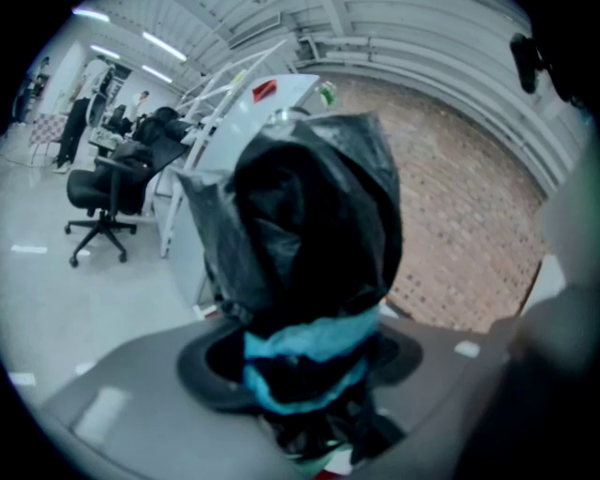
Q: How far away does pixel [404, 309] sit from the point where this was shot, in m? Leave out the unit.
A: 0.753
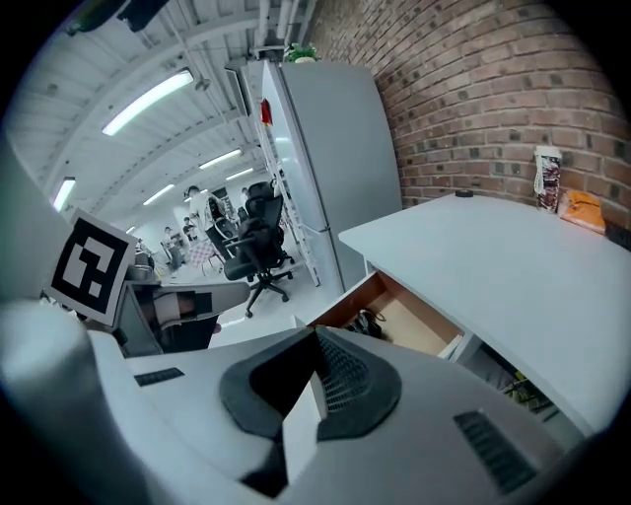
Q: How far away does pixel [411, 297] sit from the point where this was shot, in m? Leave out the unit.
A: 0.301
